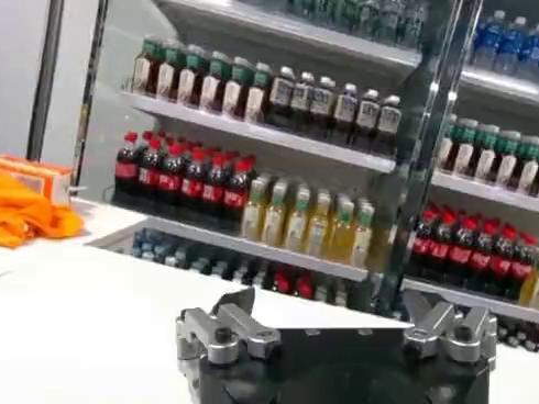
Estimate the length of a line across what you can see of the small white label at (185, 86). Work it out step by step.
True span ≈ 10.1 cm
Edges: (183, 102), (188, 69)
Span in pixels = √((188 − 183)² + (102 − 69)²) = 33 px
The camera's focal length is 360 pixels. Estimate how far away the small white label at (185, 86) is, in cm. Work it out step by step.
Distance from the camera = focal length × true span ÷ span in pixels = 360 × 10.1 ÷ 33 = 110.2 cm
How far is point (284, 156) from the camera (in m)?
1.454
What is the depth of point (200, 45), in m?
1.428
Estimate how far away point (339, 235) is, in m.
1.185
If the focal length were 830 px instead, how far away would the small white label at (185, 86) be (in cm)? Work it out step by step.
Distance from the camera = focal length × true span ÷ span in pixels = 830 × 10.1 ÷ 33 = 254.0 cm
